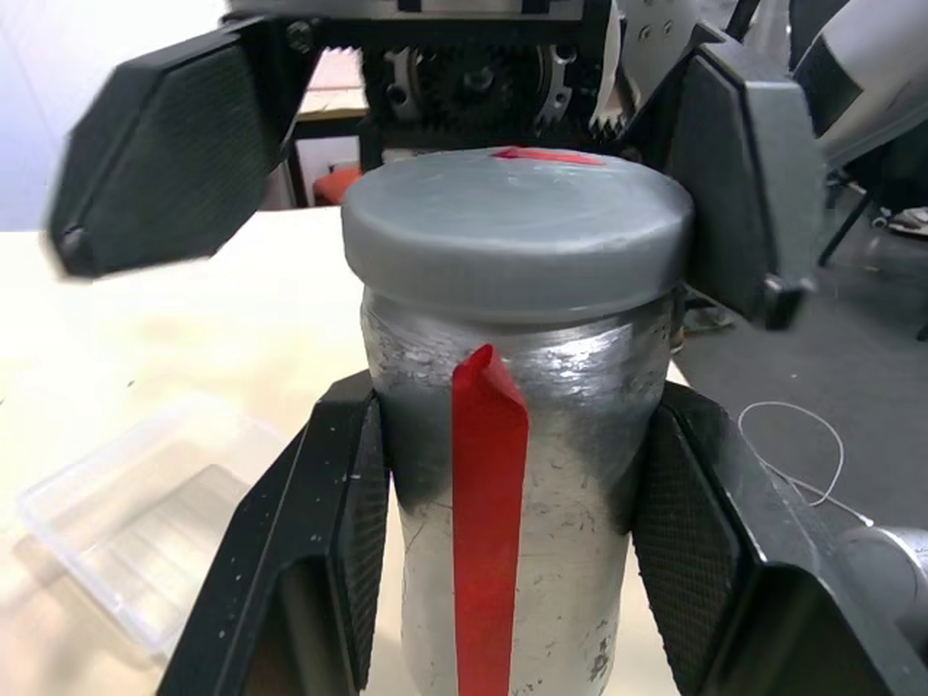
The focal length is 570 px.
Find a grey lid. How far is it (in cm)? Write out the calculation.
Location: (471, 232)
Opposite edges: (343, 221), (685, 251)
Span in the image = √((685 − 343)² + (251 − 221)²) = 343 px
Real span ≈ 4.2 cm
Distance from the camera = focal length × real span ÷ span in the image = 570 × 4.2 ÷ 343 = 7.0 cm
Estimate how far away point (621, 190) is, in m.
0.075
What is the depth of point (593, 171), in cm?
8.2
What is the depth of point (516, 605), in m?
0.084
